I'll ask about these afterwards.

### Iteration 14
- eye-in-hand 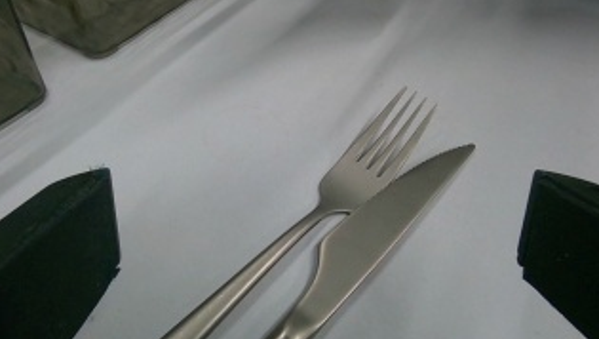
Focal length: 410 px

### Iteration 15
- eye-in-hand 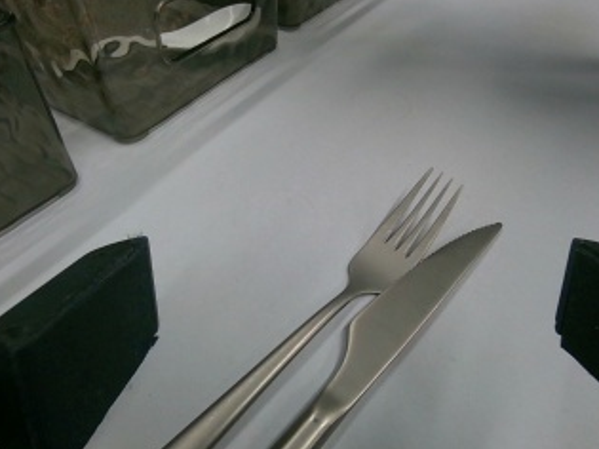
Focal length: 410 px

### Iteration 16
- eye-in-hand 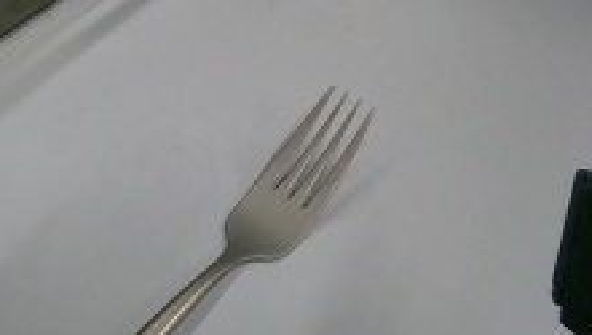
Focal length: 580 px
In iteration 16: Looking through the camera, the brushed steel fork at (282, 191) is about 196 mm away.
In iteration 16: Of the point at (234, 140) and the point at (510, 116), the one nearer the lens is the point at (234, 140).
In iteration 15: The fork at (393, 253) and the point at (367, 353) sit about 50 mm from each other.
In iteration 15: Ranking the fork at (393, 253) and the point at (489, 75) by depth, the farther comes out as the point at (489, 75).
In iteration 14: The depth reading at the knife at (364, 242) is 159 mm.
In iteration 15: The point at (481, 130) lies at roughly 252 mm from the camera.
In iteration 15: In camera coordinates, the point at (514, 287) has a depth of 171 mm.
